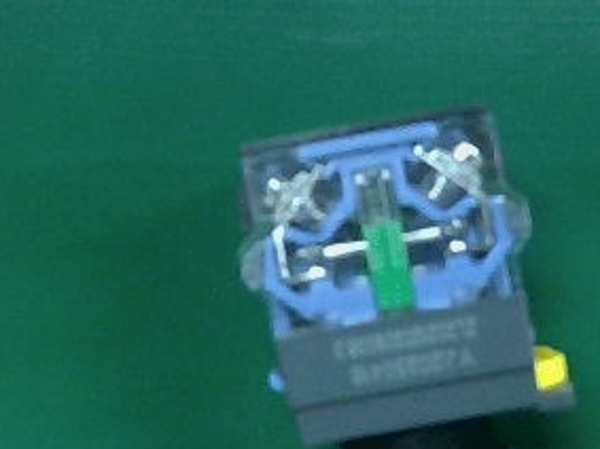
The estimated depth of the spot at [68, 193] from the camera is one hundred forty-six millimetres.
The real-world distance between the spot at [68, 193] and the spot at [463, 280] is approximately fifty-eight millimetres.
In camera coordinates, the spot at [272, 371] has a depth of one hundred forty-five millimetres.
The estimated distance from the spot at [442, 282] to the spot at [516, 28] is forty millimetres.
